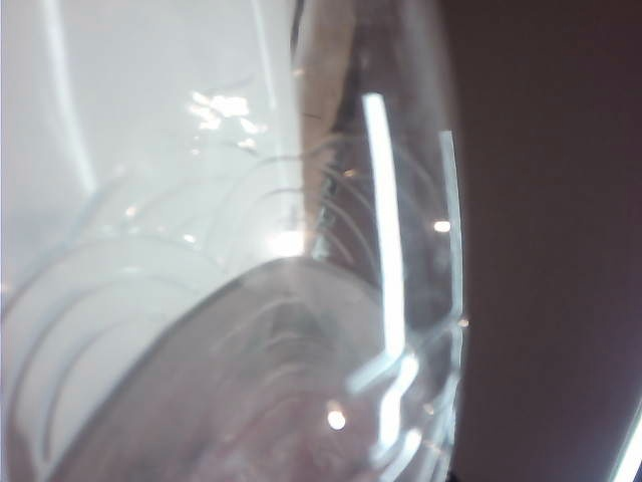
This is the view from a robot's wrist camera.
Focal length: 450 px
How far is pixel (500,136) from pixel (499,182) in inches?

1.6

what depth is pixel (480,47) at
Report lengths in inches.

15.9

Is pixel (500,136) nearer than 33 inches to the camera or not?

yes

What distance is pixel (499,182) from the camera at in inches?

16.1

please estimate depth for pixel (497,108)
Report lengths in inches.

15.9

Give the depth of pixel (487,108) relative to the camera. Report lengths in inches.

16.1

Report the depth value at pixel (478,136). Report lengths in inches.

16.3

